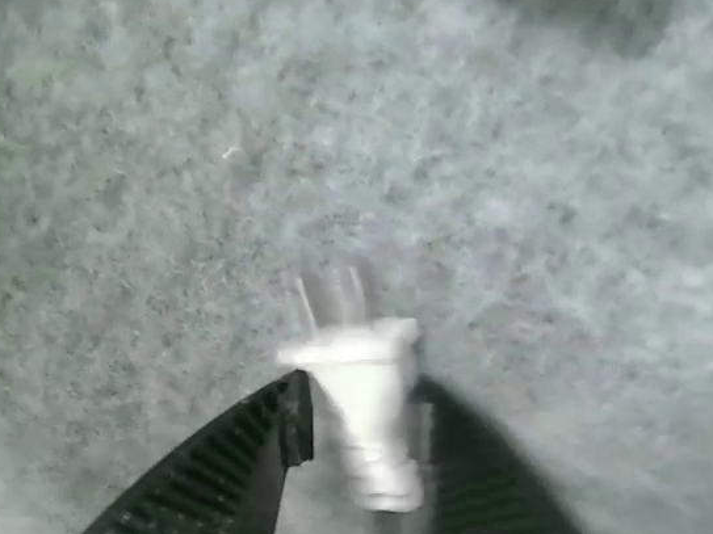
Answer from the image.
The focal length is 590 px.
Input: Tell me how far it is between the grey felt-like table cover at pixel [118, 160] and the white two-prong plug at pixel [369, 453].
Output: 84mm.
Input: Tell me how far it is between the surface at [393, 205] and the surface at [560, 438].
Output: 55mm.
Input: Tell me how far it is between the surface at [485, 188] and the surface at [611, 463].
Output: 57mm.
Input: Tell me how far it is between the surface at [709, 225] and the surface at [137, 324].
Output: 119mm.
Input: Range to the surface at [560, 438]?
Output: 113mm.
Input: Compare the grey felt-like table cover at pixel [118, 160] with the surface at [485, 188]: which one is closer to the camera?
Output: The surface at [485, 188].
